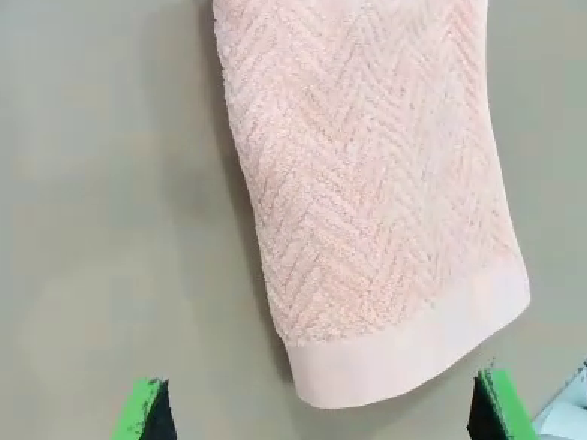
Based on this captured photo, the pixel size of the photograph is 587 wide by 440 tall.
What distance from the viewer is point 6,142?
0.749 ft

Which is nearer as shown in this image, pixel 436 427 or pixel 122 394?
pixel 122 394

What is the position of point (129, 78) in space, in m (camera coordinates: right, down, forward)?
(-0.085, -0.073, 0.267)

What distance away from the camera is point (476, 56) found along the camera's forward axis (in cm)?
34.8

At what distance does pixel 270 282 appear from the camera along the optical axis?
0.911ft

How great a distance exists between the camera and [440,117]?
1.059 ft

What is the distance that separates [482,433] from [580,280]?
0.491 metres

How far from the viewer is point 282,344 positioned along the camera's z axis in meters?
0.308

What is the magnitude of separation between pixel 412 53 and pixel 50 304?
9.64 inches

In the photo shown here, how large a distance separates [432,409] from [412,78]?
0.239 metres

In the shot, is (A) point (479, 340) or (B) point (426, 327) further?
(A) point (479, 340)

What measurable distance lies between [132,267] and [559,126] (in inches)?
18.49

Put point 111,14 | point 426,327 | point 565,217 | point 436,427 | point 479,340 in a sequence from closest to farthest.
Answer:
1. point 111,14
2. point 426,327
3. point 479,340
4. point 436,427
5. point 565,217

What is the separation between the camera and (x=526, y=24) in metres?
0.510

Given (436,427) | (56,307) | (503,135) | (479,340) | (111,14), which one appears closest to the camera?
(56,307)

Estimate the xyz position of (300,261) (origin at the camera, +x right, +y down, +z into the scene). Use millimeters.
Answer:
(3, 20, 263)

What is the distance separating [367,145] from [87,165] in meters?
0.143

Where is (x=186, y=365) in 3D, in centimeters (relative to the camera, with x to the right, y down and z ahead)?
(-5.6, 7.6, 27.3)

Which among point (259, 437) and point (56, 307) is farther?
point (259, 437)

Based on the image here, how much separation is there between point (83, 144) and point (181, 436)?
0.516 ft

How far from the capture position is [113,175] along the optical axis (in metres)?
0.259

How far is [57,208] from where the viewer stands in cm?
24.1

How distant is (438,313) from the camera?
0.961 ft
